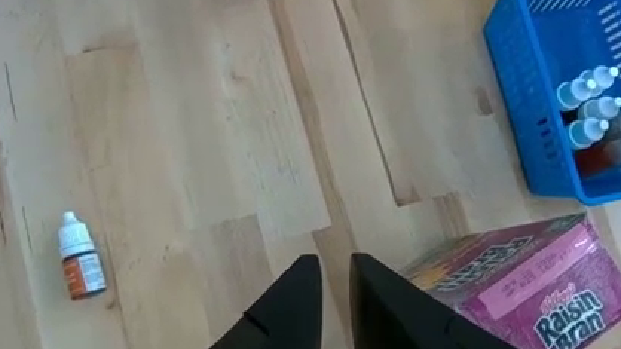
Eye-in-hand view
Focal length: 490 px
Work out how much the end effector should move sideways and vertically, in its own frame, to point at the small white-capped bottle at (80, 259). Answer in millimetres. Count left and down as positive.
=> [128, 66]
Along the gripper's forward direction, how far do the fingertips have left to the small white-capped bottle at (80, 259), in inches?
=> 5.3
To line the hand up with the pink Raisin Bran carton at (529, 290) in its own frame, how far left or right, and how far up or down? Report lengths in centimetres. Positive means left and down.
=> [-7.5, 4.0]
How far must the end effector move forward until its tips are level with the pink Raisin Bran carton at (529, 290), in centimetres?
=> 6.1
